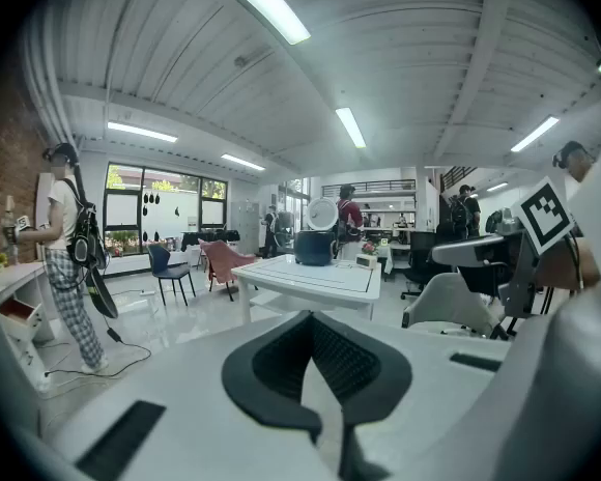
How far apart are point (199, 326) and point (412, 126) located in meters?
4.35

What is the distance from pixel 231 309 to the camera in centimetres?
186.6

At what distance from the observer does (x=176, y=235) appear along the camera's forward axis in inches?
143.28

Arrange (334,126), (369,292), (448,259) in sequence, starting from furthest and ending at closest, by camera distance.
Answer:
(334,126) → (369,292) → (448,259)

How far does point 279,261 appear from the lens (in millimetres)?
1121

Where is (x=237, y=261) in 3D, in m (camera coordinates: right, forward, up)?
(-0.885, 2.147, -0.300)

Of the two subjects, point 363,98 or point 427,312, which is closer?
point 427,312

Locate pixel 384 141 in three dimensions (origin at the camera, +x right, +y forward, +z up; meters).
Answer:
(1.765, 2.713, 2.115)

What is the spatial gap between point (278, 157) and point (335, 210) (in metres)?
3.42

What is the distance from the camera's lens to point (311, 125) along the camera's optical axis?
244.0cm

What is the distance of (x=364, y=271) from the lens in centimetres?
86.1

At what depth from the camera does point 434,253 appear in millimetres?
162

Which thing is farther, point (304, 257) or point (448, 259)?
point (304, 257)

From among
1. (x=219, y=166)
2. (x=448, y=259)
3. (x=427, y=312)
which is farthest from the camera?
(x=219, y=166)

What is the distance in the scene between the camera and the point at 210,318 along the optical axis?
5.323ft

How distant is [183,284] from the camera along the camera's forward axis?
2523 mm

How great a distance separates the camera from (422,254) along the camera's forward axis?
6.445 ft

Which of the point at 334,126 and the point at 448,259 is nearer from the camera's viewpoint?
the point at 448,259

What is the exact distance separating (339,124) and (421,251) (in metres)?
2.54

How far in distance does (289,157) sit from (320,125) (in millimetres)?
1562

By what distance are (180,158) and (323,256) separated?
4.51 m

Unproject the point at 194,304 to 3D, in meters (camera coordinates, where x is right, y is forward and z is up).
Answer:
(-1.480, 1.900, -0.883)

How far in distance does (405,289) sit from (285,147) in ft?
12.62
